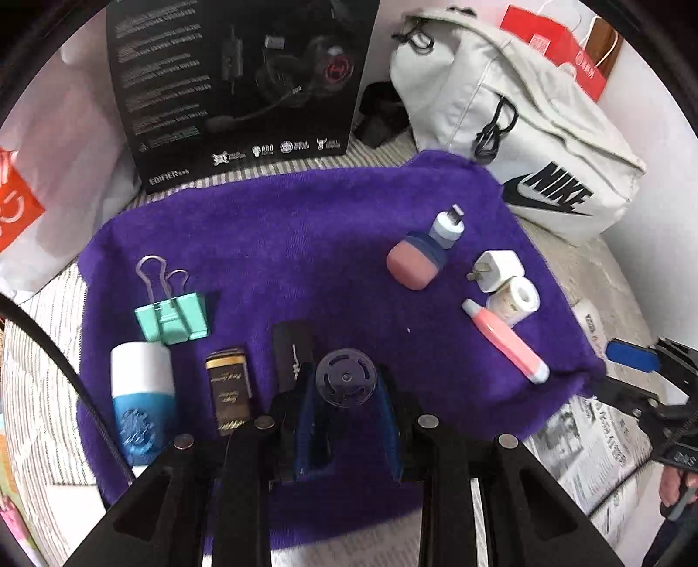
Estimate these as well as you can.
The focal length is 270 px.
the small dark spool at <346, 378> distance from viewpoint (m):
0.115
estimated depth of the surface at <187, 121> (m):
0.151
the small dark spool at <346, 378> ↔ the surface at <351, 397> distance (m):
0.009
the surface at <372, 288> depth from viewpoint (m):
0.175
